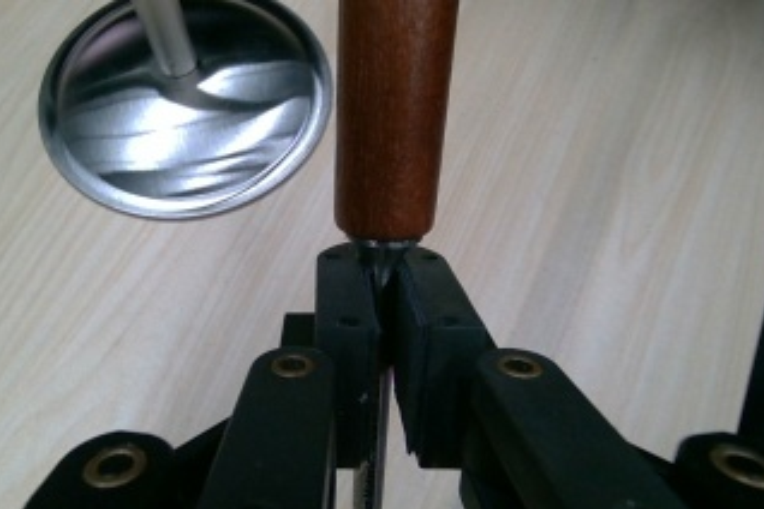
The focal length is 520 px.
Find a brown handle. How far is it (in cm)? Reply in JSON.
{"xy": [395, 32], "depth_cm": 8.3}
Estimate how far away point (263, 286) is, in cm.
23.3
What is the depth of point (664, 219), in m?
0.245
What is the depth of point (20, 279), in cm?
23.1
